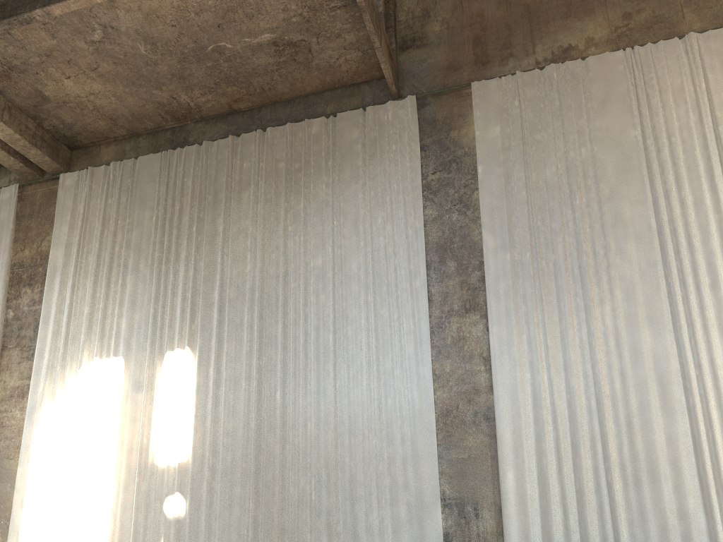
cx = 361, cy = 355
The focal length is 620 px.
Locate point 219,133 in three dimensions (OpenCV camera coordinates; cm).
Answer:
(-282, -442, 1237)

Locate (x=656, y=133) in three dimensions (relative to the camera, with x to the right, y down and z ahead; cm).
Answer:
(454, -341, 953)

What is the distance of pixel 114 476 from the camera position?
421 inches

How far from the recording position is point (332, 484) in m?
9.48

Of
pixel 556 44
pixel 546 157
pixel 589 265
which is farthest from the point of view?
pixel 556 44

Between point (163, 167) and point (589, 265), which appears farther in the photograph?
point (163, 167)

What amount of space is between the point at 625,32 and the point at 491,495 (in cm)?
796

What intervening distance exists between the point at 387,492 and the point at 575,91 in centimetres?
714

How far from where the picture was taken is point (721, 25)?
9.90 meters

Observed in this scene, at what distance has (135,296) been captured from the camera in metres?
11.6

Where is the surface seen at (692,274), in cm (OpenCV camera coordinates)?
(473, -114, 885)

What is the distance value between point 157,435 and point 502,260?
6.49m

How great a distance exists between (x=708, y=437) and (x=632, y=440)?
0.94 m

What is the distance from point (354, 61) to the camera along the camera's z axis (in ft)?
36.6

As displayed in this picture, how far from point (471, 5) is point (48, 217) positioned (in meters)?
9.50

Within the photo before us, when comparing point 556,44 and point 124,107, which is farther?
point 124,107

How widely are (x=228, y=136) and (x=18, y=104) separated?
4067 mm

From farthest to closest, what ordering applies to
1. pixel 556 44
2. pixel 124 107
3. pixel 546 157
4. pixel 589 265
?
pixel 124 107 > pixel 556 44 > pixel 546 157 > pixel 589 265

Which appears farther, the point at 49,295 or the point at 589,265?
the point at 49,295

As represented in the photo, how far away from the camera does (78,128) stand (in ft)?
41.8

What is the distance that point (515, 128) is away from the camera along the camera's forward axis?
10268 millimetres

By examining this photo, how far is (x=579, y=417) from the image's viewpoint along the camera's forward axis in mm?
8689

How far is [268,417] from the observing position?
10.2 m
